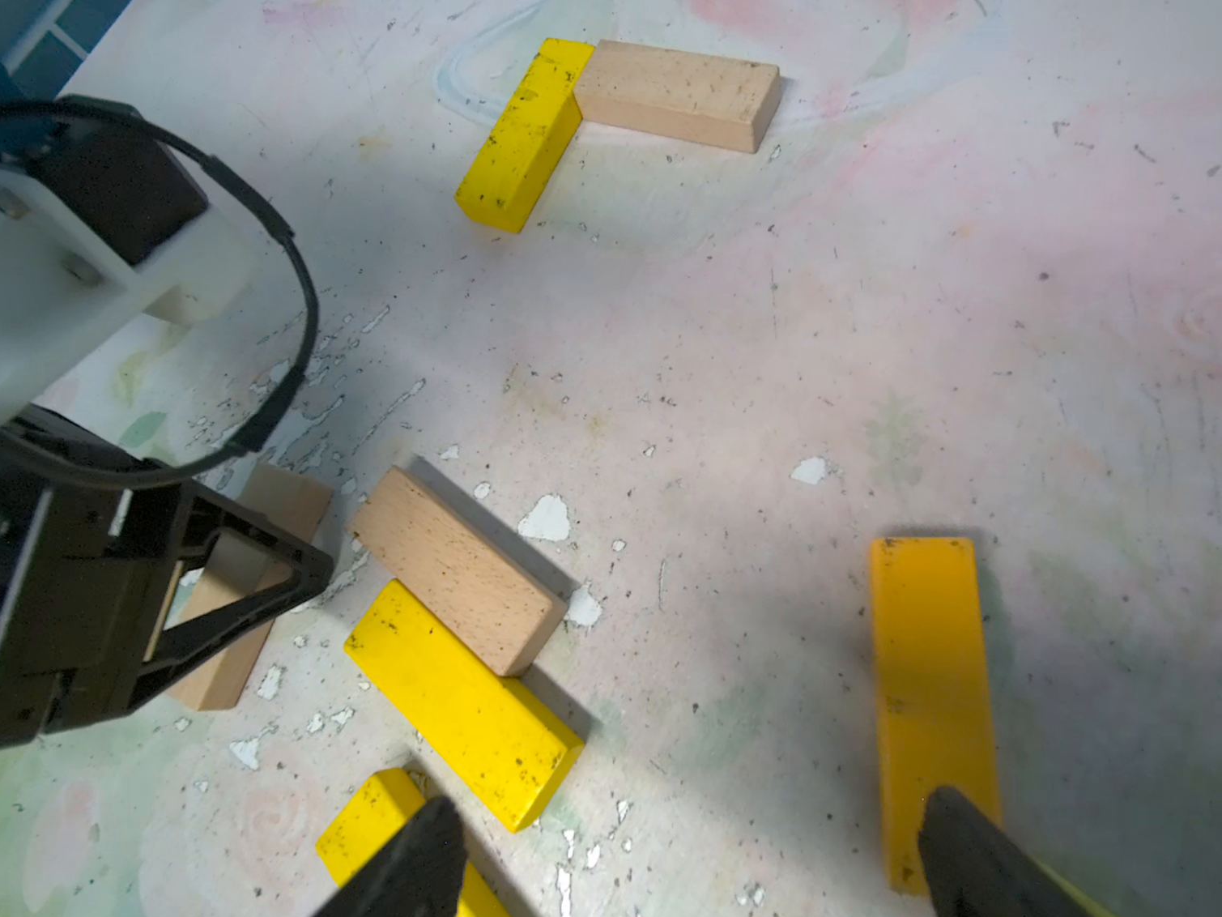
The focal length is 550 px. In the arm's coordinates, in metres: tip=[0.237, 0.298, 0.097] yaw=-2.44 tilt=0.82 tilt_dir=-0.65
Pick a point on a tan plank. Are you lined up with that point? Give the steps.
Tan plank: pixel (485, 598)
Going straight down, the gripper lands at: (740, 763)
Offset right in the image: about -0.087 m
Offset up in the image: about 0.049 m
Image right, in the arm's axes = (cos(yaw), sin(yaw)) = (cos(-2.44), sin(-2.44)) = (-0.764, -0.645)
Image up, in the arm's axes = (-sin(yaw), cos(yaw)) = (0.645, -0.764)
Move = offset right * image right + offset up * image up = -0.087 * (-0.764, -0.645) + 0.049 * (0.645, -0.764) = (0.098, 0.019) m
Target = tip + move = (0.237, 0.298) + (0.098, 0.019) = (0.335, 0.317) m
Distance to move = sqrt(0.098^2 + 0.019^2) = 0.100 m
Lined up (within 0.02 m)? 0.100 >= 0.02, so no
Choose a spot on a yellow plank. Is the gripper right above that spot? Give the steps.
Yellow plank: pixel (485, 722)
Going straight down, the gripper lands at: (740, 763)
Offset right in the image: about -0.082 m
Offset up in the image: about 0.009 m
Image right, in the arm's axes = (cos(yaw), sin(yaw)) = (cos(-2.44), sin(-2.44)) = (-0.764, -0.645)
Image up, in the arm's axes = (-sin(yaw), cos(yaw)) = (0.645, -0.764)
Move = offset right * image right + offset up * image up = -0.082 * (-0.764, -0.645) + 0.009 * (0.645, -0.764) = (0.068, 0.046) m
Target = tip + move = (0.237, 0.298) + (0.068, 0.046) = (0.305, 0.344) m
Distance to move = sqrt(0.068^2 + 0.046^2) = 0.082 m
Lined up (within 0.02 m)? 0.082 >= 0.02, so no
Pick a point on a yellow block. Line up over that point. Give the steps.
Yellow block: pixel (517, 159)
Going straight down, the gripper lands at: (740, 763)
Offset right in the image: about -0.093 m
Offset up in the image: about 0.234 m
Image right, in the arm's axes = (cos(yaw), sin(yaw)) = (cos(-2.44), sin(-2.44)) = (-0.764, -0.645)
Image up, in the arm's axes = (-sin(yaw), cos(yaw)) = (0.645, -0.764)
Move = offset right * image right + offset up * image up = -0.093 * (-0.764, -0.645) + 0.234 * (0.645, -0.764) = (0.222, -0.119) m
Target = tip + move = (0.237, 0.298) + (0.222, -0.119) = (0.459, 0.179) m
Distance to move = sqrt(0.222^2 + (-0.119)^2) = 0.252 m
Already lined up (within 0.02 m)? 0.252 >= 0.02, so no
